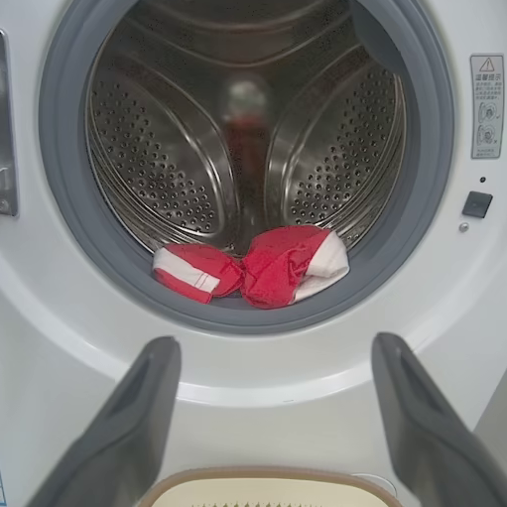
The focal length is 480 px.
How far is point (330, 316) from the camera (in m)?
0.483
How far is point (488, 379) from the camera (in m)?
0.516
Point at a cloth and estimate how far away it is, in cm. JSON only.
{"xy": [298, 259], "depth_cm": 49.2}
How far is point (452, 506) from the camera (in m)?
0.068
